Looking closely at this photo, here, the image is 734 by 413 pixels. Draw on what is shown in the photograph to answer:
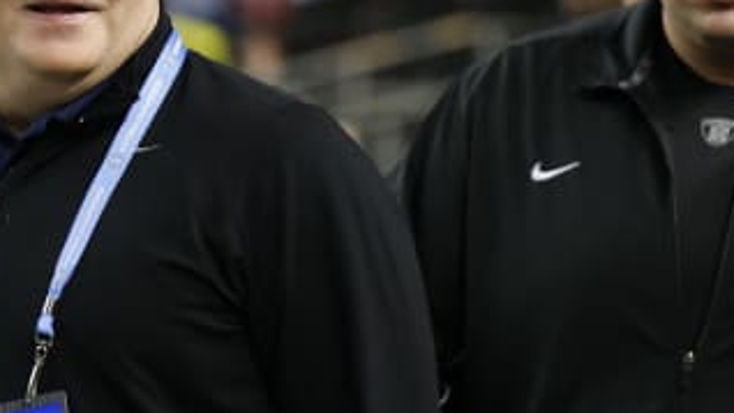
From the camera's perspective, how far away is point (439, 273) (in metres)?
3.87

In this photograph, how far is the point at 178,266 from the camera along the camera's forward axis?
3.14m

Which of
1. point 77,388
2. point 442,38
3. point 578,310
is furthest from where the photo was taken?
point 442,38

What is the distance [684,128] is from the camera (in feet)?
12.5

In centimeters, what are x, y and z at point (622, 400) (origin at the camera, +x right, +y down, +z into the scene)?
(34, 26, 371)

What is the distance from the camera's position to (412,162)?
3.97 m

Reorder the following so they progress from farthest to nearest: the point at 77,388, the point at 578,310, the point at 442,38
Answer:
the point at 442,38 → the point at 578,310 → the point at 77,388

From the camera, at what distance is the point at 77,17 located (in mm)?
3184

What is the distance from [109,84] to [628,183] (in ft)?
2.86

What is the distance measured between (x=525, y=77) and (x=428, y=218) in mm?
253

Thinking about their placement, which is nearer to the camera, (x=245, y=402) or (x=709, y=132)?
(x=245, y=402)

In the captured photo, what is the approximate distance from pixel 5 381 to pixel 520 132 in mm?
1016

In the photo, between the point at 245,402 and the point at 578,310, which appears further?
the point at 578,310

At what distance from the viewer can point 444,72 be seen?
14634 millimetres

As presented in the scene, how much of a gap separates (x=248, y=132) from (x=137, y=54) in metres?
0.17

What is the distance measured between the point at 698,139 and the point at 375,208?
783 mm

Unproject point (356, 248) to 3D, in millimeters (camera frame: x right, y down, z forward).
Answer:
(-12, 47, 3133)

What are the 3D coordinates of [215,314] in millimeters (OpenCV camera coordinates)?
(-173, 124, 3153)

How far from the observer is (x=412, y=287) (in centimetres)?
319

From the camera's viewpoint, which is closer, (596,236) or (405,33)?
(596,236)

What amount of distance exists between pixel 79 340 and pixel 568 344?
85cm

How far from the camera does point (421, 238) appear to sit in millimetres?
3898

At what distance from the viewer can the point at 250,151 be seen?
318 centimetres
